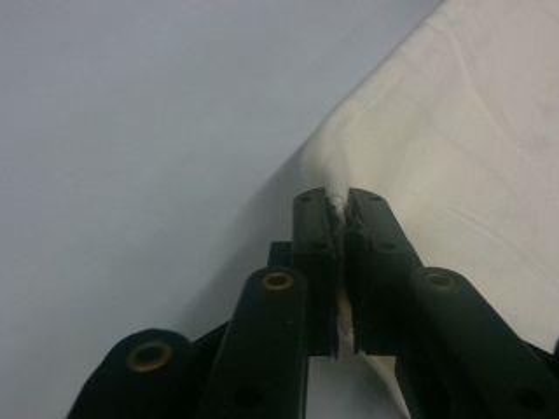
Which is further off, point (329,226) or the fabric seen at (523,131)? fabric seen at (523,131)
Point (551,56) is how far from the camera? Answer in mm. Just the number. 195
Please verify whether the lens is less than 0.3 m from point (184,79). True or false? true
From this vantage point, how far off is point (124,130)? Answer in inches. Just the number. 6.8
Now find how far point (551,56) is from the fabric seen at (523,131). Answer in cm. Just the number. 6.2
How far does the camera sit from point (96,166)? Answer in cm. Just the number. 16.3
